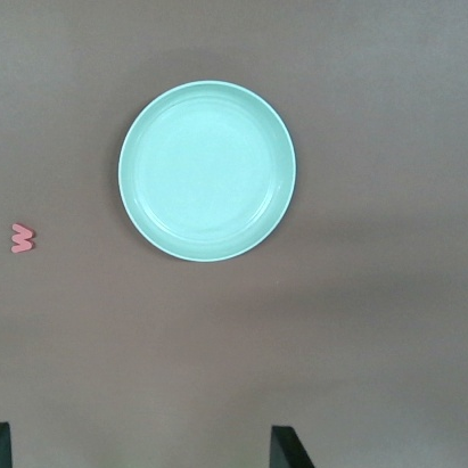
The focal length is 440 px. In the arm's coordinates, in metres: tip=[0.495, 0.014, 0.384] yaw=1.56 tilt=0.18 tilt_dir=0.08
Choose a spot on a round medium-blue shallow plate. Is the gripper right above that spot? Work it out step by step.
Round medium-blue shallow plate: at (207, 165)
Where the gripper would land: (155, 234)
Offset right in the picture ≈ 0.060 m
Offset up in the picture ≈ 0.077 m
Picture right, in the arm's axes = (cos(yaw), sin(yaw)) = (cos(1.56), sin(1.56)) = (0.011, 1.000)
Picture up, in the arm's axes = (-sin(yaw), cos(yaw)) = (-1.000, 0.011)
Move = offset right × picture right + offset up × picture up = 0.060 × (0.011, 1.000) + 0.077 × (-1.000, 0.011) = (-0.076, 0.061) m
New position = tip + move = (0.495, 0.014) + (-0.076, 0.061) = (0.419, 0.075) m
Distance to move = √((-0.076)² + 0.061²) = 0.097 m
Lined up (within 0.02 m)? 0.097 ≥ 0.02, so no
